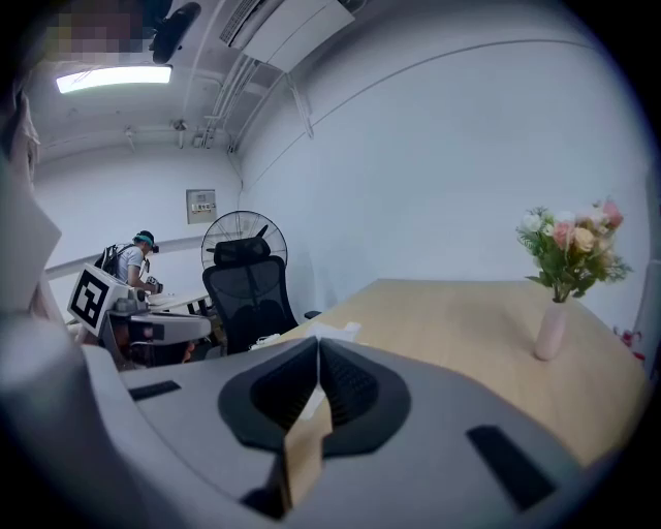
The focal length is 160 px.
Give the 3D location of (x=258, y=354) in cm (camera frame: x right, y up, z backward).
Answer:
(-3.7, -5.2, -7.8)

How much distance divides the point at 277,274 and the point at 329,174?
861mm

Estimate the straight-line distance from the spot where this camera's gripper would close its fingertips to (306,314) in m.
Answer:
0.850

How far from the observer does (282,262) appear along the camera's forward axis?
1064 millimetres

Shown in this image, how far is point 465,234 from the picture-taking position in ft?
2.017

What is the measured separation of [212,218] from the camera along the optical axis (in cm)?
207.3

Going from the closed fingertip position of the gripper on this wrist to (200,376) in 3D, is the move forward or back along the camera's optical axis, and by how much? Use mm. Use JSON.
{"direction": "back", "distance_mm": 56}

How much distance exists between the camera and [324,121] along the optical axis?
1.041 m

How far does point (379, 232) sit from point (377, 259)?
17.7 centimetres

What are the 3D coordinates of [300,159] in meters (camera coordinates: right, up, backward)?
(-0.224, 0.989, -1.315)

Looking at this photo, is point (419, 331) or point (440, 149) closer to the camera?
point (419, 331)

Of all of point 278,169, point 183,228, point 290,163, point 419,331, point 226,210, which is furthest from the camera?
point 226,210

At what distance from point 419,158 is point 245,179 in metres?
2.485

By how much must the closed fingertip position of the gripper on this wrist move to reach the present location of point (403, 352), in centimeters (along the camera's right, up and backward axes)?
(19.6, -15.8, -21.0)

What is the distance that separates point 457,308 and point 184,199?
304.9 centimetres

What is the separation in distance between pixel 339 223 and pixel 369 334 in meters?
0.893

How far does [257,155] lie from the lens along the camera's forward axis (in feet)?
6.046

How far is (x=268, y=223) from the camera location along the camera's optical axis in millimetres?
1250

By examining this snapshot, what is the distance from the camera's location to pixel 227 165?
2.167 meters

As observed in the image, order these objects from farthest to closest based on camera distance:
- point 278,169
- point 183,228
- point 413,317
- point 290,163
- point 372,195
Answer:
point 183,228 > point 278,169 > point 290,163 > point 372,195 > point 413,317

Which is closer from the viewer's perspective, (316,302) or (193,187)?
(316,302)

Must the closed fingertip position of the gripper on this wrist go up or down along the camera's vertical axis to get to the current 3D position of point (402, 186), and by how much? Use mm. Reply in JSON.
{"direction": "up", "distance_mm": 499}

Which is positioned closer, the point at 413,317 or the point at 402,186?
the point at 413,317

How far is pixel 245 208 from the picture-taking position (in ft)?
7.656

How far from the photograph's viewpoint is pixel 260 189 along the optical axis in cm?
190.5

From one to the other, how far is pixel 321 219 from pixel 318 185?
291 millimetres

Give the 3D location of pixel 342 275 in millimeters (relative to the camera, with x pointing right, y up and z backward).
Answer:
(149, -94, -1229)
